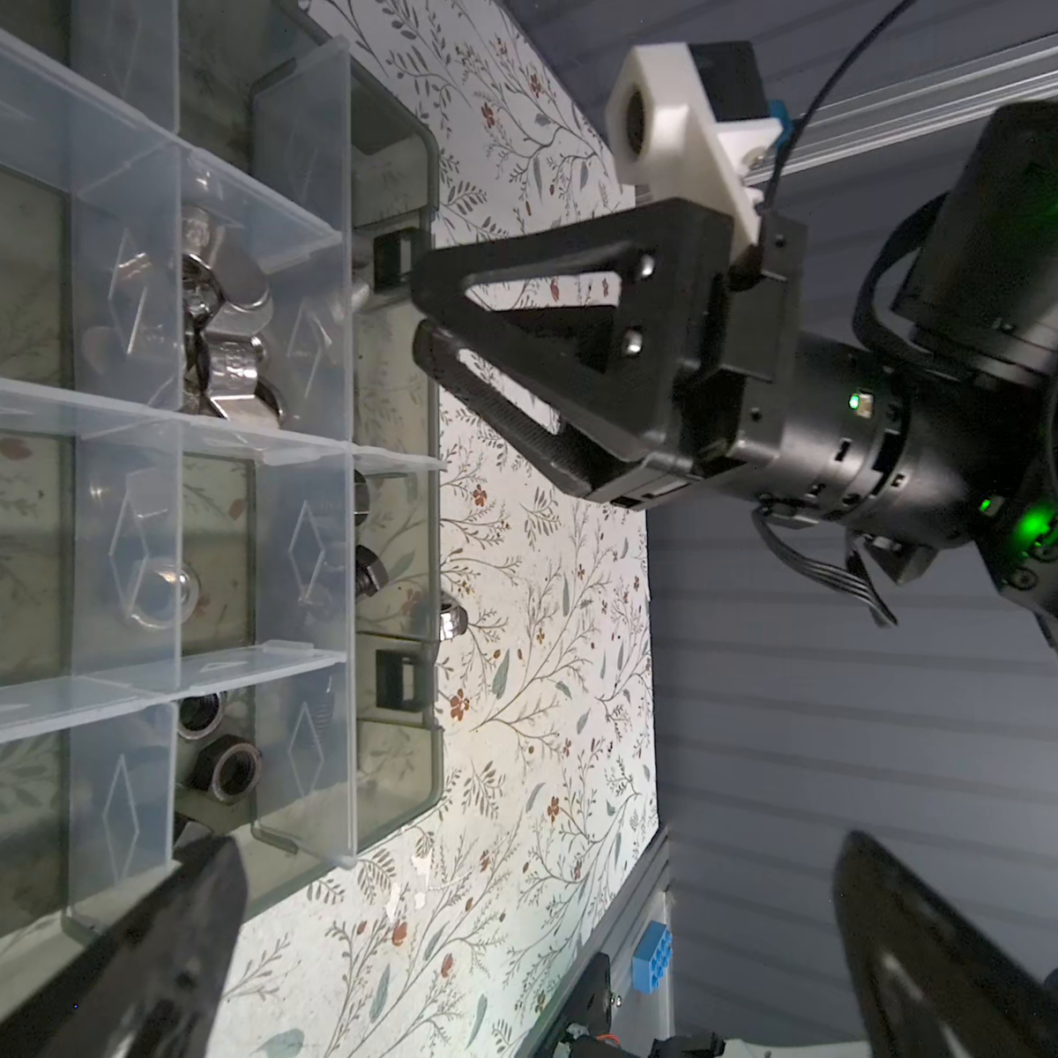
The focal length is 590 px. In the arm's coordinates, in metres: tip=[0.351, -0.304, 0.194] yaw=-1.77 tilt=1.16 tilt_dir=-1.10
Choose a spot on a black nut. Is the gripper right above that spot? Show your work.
Black nut: pixel (229, 762)
Going straight down, the gripper lands at: (12, 754)
Error right in the image ≈ 0.068 m
Error up in the image ≈ -0.015 m
Image right, in the arm's axes = (cos(yaw), sin(yaw)) = (cos(-1.77), sin(-1.77)) = (-0.198, -0.980)
Image up, in the arm's axes = (-sin(yaw), cos(yaw)) = (0.980, -0.198)
Move = error right × image right + error up × image up = 0.068 × (-0.198, -0.980) + (-0.015) × (0.980, -0.198) = (-0.028, -0.064) m
New position = tip + move = (0.351, -0.304) + (-0.028, -0.064) = (0.323, -0.368) m
Distance to move = √((-0.028)² + (-0.064)²) = 0.070 m
Lined up (within 0.02 m)? 0.070 ≥ 0.02, so no
